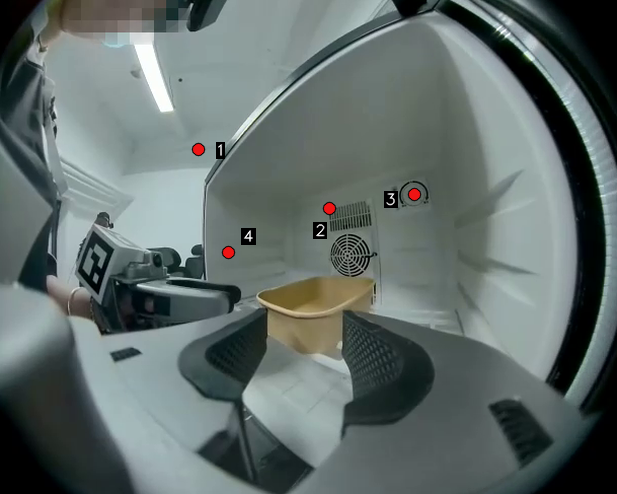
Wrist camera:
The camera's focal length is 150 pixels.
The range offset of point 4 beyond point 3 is 7.7 centimeters.
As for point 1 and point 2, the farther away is point 1.
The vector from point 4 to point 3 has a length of 35.4 centimeters.
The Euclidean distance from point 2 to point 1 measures 303.9 centimeters.
